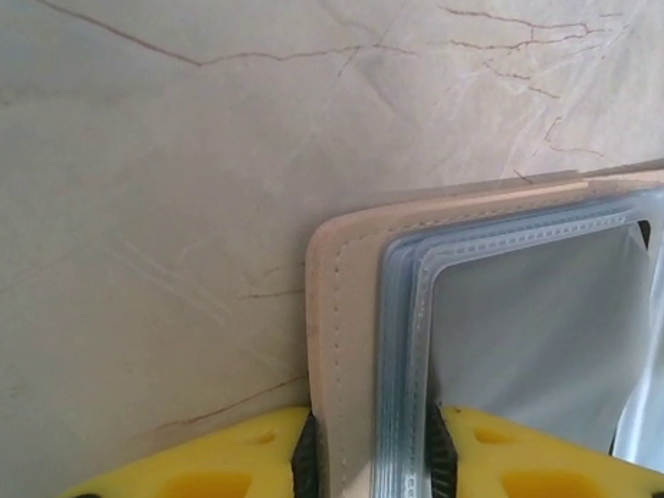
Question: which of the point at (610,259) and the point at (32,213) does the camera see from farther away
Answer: The point at (610,259).

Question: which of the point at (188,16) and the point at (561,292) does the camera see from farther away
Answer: The point at (561,292).

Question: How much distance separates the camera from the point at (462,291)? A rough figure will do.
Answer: Around 9 cm.

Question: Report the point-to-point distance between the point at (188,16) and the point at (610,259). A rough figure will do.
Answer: Around 9 cm.

